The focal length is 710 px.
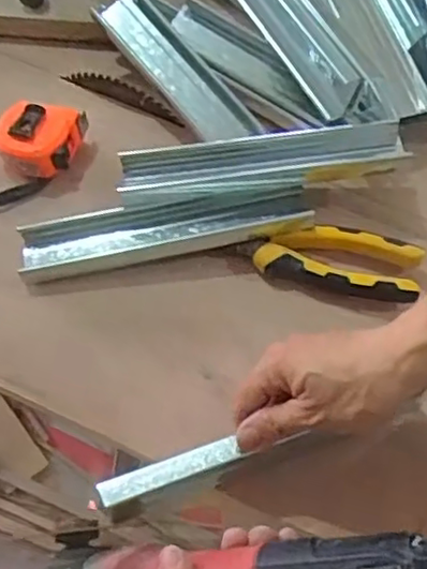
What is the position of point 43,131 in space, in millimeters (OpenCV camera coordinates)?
(-143, -129, 596)

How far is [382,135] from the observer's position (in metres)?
0.589

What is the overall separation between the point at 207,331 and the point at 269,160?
15.7 cm

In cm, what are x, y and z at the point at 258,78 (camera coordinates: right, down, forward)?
(4.1, -19.0, 64.8)

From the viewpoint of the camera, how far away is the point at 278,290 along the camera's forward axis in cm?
57.7

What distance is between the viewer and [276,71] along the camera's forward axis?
65.0 centimetres

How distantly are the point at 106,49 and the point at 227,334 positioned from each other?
0.320 meters

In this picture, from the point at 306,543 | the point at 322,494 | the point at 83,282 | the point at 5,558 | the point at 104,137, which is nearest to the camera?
the point at 306,543

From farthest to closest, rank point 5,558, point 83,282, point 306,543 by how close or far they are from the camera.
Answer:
point 5,558, point 83,282, point 306,543

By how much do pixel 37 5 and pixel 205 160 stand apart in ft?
0.813

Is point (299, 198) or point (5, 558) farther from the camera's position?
point (5, 558)

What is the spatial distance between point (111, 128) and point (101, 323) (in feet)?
0.655

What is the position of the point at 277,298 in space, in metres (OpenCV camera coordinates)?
(0.052, 0.011, 0.577)

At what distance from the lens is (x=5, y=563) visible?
1.175 meters

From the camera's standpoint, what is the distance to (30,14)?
0.676m

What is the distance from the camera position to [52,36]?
68.3 centimetres

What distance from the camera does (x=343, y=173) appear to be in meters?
0.601

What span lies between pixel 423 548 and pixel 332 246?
0.910ft

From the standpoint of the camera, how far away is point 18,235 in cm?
58.5

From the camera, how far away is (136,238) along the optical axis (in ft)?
1.906

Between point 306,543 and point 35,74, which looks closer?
point 306,543

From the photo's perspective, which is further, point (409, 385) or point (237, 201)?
point (237, 201)

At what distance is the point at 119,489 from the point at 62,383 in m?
0.112
